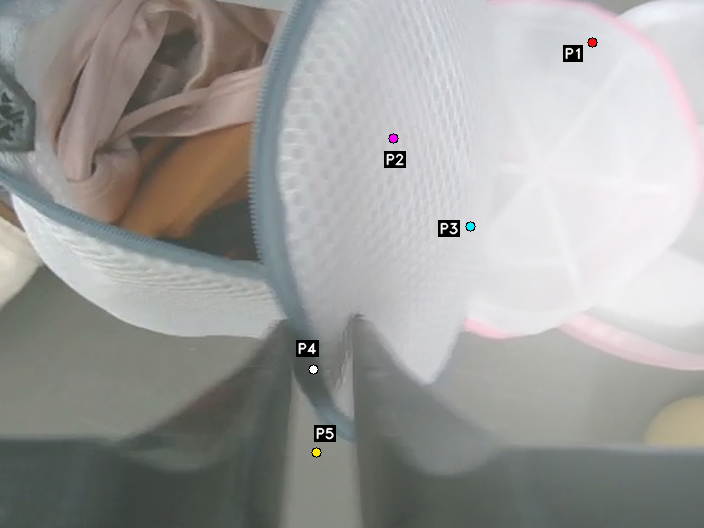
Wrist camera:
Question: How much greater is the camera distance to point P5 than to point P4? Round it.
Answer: 0.20 meters

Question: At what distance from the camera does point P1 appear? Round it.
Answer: 0.27 meters

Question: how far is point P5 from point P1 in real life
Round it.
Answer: 0.26 meters

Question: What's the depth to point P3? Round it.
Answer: 0.18 meters

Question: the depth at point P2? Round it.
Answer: 0.14 meters

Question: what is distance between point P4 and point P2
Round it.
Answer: 0.06 meters

